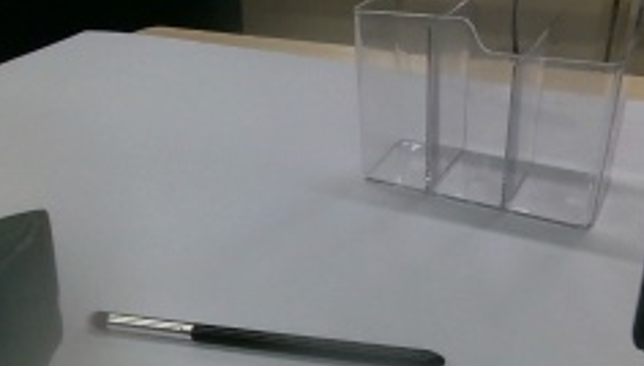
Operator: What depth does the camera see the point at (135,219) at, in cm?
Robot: 33.3
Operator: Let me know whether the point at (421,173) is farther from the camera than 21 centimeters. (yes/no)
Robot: Yes.
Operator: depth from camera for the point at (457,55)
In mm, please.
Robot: 284
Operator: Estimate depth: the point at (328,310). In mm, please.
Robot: 258
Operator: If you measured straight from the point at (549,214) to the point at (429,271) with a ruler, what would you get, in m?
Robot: 0.072
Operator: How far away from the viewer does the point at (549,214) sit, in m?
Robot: 0.300
